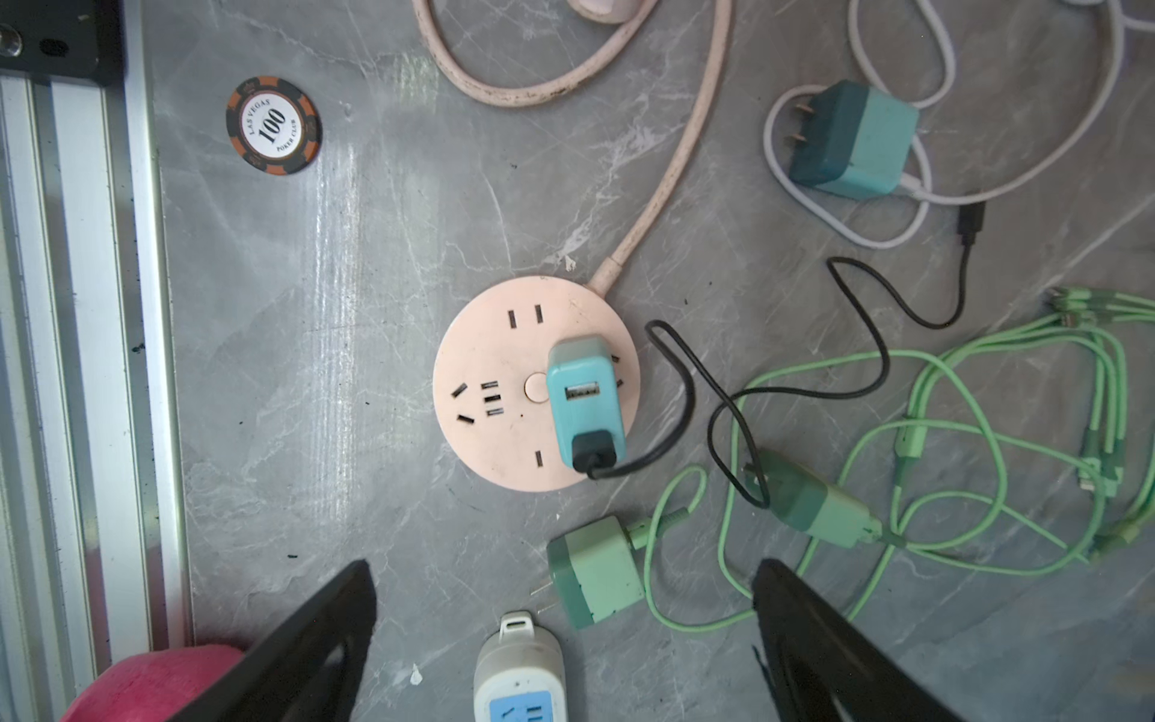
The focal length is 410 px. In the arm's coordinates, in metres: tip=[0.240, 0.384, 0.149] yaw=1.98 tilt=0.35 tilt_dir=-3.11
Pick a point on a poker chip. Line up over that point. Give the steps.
Poker chip: at (273, 124)
Where the gripper would land: (539, 430)
Error right in the image ≈ -0.122 m
Error up in the image ≈ 0.134 m
Image right, in the arm's axes = (cos(yaw), sin(yaw)) = (cos(1.98), sin(1.98)) = (-0.398, 0.917)
Image up, in the arm's axes = (-sin(yaw), cos(yaw)) = (-0.917, -0.398)
Move = error right × image right + error up × image up = -0.122 × (-0.398, 0.917) + 0.134 × (-0.917, -0.398) = (-0.074, -0.165) m
Goal = tip + move = (0.240, 0.384) + (-0.074, -0.165) = (0.166, 0.219) m
Distance to move = √((-0.074)² + (-0.165)²) = 0.181 m
Lined up before moving (within 0.02 m)? 0.181 ≥ 0.02, so no
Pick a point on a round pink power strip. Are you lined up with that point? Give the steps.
Round pink power strip: at (500, 388)
Where the gripper would land: (539, 430)
Error right in the image ≈ -0.018 m
Error up in the image ≈ 0.021 m
Image right, in the arm's axes = (cos(yaw), sin(yaw)) = (cos(1.98), sin(1.98)) = (-0.398, 0.917)
Image up, in the arm's axes = (-sin(yaw), cos(yaw)) = (-0.917, -0.398)
Move = error right × image right + error up × image up = -0.018 × (-0.398, 0.917) + 0.021 × (-0.917, -0.398) = (-0.012, -0.025) m
Goal = tip + move = (0.240, 0.384) + (-0.012, -0.025) = (0.228, 0.359) m
Distance to move = √((-0.012)² + (-0.025)²) = 0.028 m
Lined up (within 0.02 m)? 0.028 ≥ 0.02, so no
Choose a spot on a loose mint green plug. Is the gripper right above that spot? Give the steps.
Loose mint green plug: at (597, 577)
Where the gripper would land: (539, 430)
Error right in the image ≈ 0.032 m
Error up in the image ≈ -0.079 m
Image right, in the arm's axes = (cos(yaw), sin(yaw)) = (cos(1.98), sin(1.98)) = (-0.398, 0.917)
Image up, in the arm's axes = (-sin(yaw), cos(yaw)) = (-0.917, -0.398)
Move = error right × image right + error up × image up = 0.032 × (-0.398, 0.917) + (-0.079) × (-0.917, -0.398) = (0.060, 0.061) m
Goal = tip + move = (0.240, 0.384) + (0.060, 0.061) = (0.300, 0.445) m
Distance to move = √(0.060² + 0.061²) = 0.086 m
Lined up (within 0.02 m)? 0.086 ≥ 0.02, so no
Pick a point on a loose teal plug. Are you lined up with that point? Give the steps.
Loose teal plug: at (855, 144)
Where the gripper would land: (539, 430)
Error right in the image ≈ 0.152 m
Error up in the image ≈ 0.129 m
Image right, in the arm's axes = (cos(yaw), sin(yaw)) = (cos(1.98), sin(1.98)) = (-0.398, 0.917)
Image up, in the arm's axes = (-sin(yaw), cos(yaw)) = (-0.917, -0.398)
Move = error right × image right + error up × image up = 0.152 × (-0.398, 0.917) + 0.129 × (-0.917, -0.398) = (-0.179, 0.088) m
Goal = tip + move = (0.240, 0.384) + (-0.179, 0.088) = (0.061, 0.472) m
Distance to move = √((-0.179)² + 0.088²) = 0.199 m
Lined up (within 0.02 m)? 0.199 ≥ 0.02, so no
